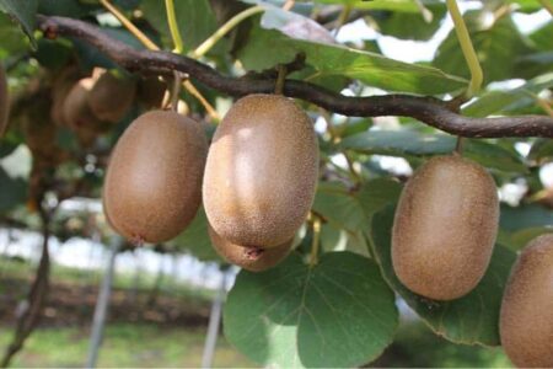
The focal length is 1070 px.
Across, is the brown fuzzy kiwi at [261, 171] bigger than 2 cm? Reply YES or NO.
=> YES.
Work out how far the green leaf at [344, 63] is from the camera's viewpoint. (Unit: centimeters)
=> 49.1 cm.
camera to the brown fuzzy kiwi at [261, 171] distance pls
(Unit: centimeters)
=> 45.1 cm.
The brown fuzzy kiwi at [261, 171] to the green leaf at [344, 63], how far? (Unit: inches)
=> 2.9 in.
